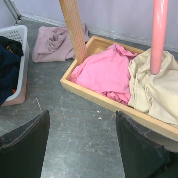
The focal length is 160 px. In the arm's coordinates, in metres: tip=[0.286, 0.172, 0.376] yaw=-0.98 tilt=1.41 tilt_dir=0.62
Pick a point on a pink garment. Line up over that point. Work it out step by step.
Pink garment: pixel (105, 72)
Where the gripper would land: (104, 165)
Error right in the picture ≈ 0.022 m
Error up in the picture ≈ 0.281 m
Picture right, in the arm's axes = (cos(yaw), sin(yaw)) = (cos(-0.98), sin(-0.98)) = (0.557, -0.830)
Picture up, in the arm's axes = (-sin(yaw), cos(yaw)) = (0.830, 0.557)
Move = error right · picture right + error up · picture up = 0.022 · (0.557, -0.830) + 0.281 · (0.830, 0.557) = (0.245, 0.138) m
New position = tip + move = (0.286, 0.172) + (0.245, 0.138) = (0.531, 0.310) m
Distance to move = √(0.245² + 0.138²) = 0.281 m
Lined up to begin with (within 0.02 m)? 0.281 ≥ 0.02, so no
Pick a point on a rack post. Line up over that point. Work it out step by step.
Rack post: pixel (72, 27)
Where the gripper would land: (104, 165)
Error right in the picture ≈ -0.054 m
Error up in the picture ≈ 0.330 m
Picture right, in the arm's axes = (cos(yaw), sin(yaw)) = (cos(-0.98), sin(-0.98)) = (0.557, -0.830)
Picture up, in the arm's axes = (-sin(yaw), cos(yaw)) = (0.830, 0.557)
Move = error right · picture right + error up · picture up = -0.054 · (0.557, -0.830) + 0.330 · (0.830, 0.557) = (0.244, 0.229) m
New position = tip + move = (0.286, 0.172) + (0.244, 0.229) = (0.530, 0.401) m
Distance to move = √(0.244² + 0.229²) = 0.335 m
Lined up to begin with (within 0.02 m)? 0.335 ≥ 0.02, so no
